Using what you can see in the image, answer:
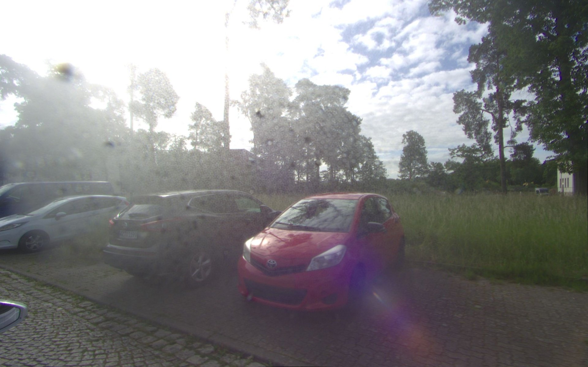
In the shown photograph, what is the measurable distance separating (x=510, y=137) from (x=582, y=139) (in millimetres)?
16253

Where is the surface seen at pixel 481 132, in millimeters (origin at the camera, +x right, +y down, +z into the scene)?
(25199, -7268, 40432)

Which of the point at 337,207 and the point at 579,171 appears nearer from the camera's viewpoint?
the point at 337,207

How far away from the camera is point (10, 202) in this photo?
31.7 feet

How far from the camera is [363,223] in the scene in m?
4.37

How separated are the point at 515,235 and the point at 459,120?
134 feet

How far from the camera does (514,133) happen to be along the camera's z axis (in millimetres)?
37257

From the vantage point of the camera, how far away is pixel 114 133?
67.6 meters

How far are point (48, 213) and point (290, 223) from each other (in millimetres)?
7921

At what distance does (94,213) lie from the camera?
9.53 meters

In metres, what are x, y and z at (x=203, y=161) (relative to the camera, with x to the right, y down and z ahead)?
(-22.15, -6.55, 73.03)

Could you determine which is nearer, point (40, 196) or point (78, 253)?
point (78, 253)

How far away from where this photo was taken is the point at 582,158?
21034mm

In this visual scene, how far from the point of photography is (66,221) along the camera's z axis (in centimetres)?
886

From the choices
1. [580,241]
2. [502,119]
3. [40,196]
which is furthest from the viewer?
[502,119]

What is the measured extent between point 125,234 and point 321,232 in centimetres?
330

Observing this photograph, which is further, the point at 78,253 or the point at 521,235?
the point at 78,253

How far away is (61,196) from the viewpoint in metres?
9.53

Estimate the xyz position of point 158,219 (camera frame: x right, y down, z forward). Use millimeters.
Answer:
(-2112, 447, 4659)

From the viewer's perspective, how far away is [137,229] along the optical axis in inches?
182

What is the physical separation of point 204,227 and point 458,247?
5121 millimetres

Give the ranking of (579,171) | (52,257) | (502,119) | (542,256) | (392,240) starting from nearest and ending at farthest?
(392,240), (542,256), (52,257), (579,171), (502,119)

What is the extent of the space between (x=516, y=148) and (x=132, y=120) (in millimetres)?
40964
